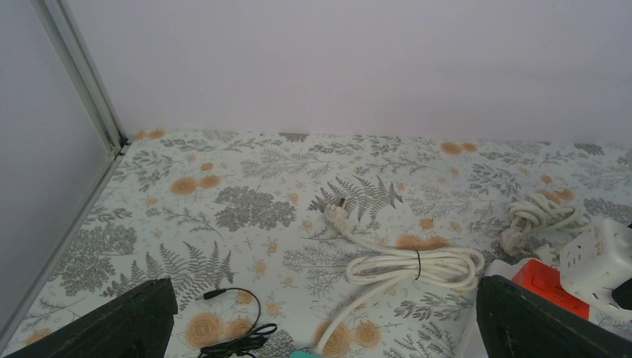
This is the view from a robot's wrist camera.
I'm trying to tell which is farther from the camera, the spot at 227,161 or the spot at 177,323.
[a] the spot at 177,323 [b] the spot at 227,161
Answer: [b]
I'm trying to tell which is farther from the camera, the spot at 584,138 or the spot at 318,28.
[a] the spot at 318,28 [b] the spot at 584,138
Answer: [b]
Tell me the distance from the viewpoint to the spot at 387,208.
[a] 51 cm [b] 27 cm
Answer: [a]
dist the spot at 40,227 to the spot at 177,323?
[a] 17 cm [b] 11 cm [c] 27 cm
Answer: [c]
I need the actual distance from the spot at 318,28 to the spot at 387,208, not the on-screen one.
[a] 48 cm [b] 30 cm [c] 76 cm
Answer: [b]
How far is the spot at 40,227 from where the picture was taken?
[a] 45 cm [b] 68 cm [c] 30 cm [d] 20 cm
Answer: [a]
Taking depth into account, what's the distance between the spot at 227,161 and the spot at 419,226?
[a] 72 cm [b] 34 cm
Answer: [b]
